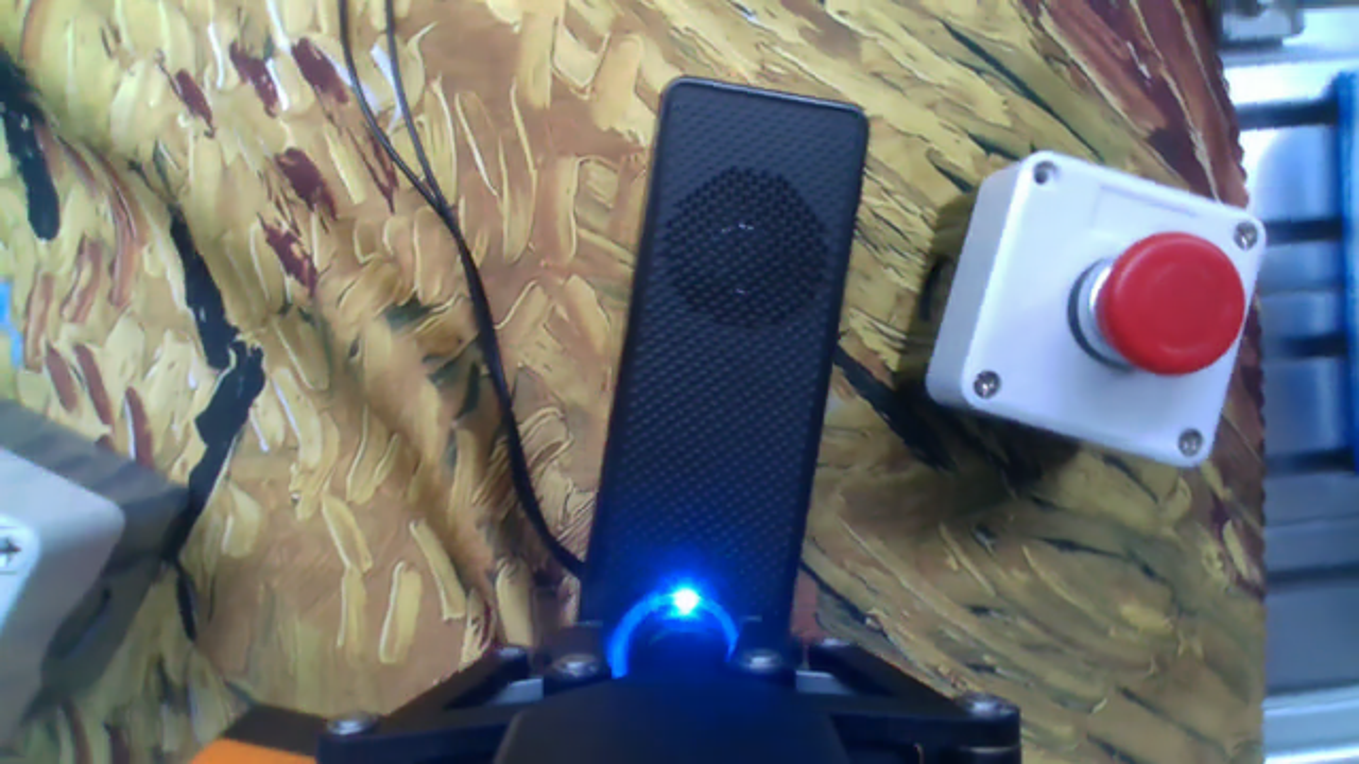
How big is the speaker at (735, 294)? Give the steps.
Real size ≈ 13.8 cm
Endpoints: (688, 588), (769, 92)
Size in the image = sqrt((769 - 688)^2 + (588 - 92)^2) = 503 px
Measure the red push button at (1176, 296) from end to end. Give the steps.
Real size ≈ 3.3 cm
Endpoints: (1140, 369), (1205, 239)
Size in the image = sqrt((1205 - 1140)^2 + (369 - 239)^2) = 145 px
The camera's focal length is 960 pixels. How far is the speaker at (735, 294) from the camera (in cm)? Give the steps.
Depth = focal length * real size / size in the image = 960 * 13.8 / 503 = 26.3 cm
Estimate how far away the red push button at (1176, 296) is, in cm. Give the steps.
Depth = focal length * real size / size in the image = 960 * 3.3 / 145 = 21.8 cm
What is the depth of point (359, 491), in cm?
30.7
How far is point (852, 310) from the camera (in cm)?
31.9
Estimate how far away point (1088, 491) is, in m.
0.324
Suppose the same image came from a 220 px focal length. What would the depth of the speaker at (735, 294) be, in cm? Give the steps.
Depth = focal length * real size / size in the image = 220 * 13.8 / 503 = 6.0 cm
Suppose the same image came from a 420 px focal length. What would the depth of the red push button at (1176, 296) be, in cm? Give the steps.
Depth = focal length * real size / size in the image = 420 * 3.3 / 145 = 9.6 cm
